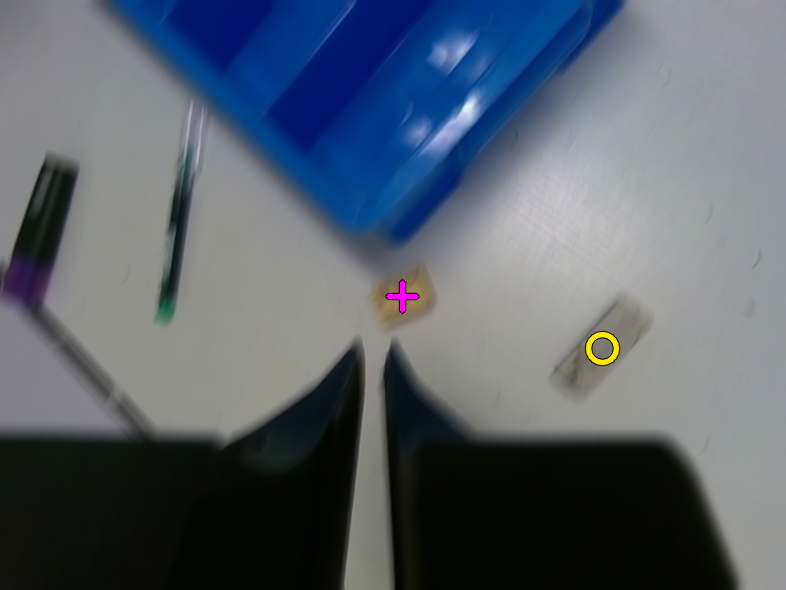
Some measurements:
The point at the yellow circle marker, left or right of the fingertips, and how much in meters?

right by 0.116

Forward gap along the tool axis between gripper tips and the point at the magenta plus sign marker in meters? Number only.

0.095

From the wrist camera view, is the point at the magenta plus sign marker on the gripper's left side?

no

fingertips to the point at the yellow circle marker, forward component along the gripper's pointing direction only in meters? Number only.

0.059

